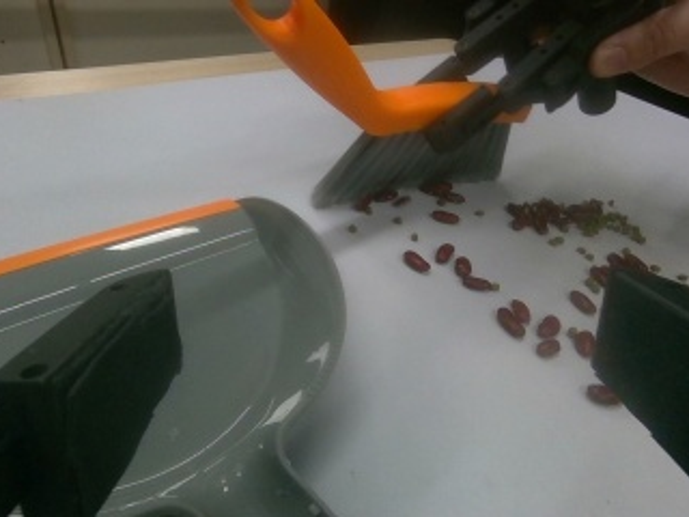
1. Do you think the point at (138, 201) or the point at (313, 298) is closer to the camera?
The point at (313, 298).
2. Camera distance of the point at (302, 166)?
12.2 inches.
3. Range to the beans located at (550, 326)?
9.1 inches.
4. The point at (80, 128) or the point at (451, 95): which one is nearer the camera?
The point at (451, 95).
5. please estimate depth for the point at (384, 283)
9.3 inches.
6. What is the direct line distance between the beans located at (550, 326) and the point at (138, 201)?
8.9 inches.
